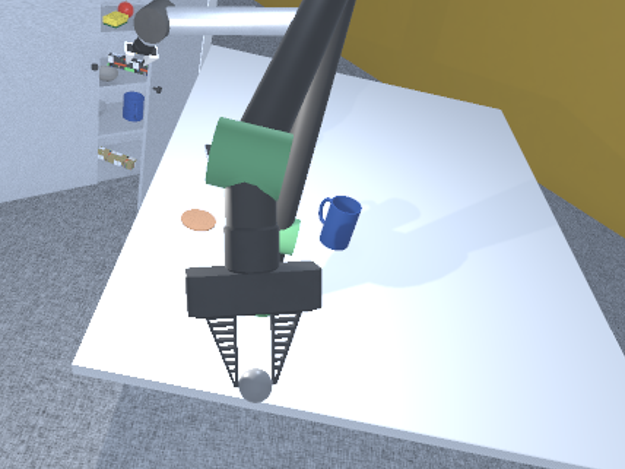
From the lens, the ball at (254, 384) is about 0.7 m away.
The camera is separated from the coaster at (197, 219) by 1.5 m.
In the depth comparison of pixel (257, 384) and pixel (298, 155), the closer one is pixel (257, 384).
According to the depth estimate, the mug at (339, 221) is 1.5 m from the camera.
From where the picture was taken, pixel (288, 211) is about 1.1 m away.
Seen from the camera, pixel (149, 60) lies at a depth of 1.8 m.
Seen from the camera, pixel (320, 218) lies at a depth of 1.6 m.
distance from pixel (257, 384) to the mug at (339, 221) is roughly 0.8 m
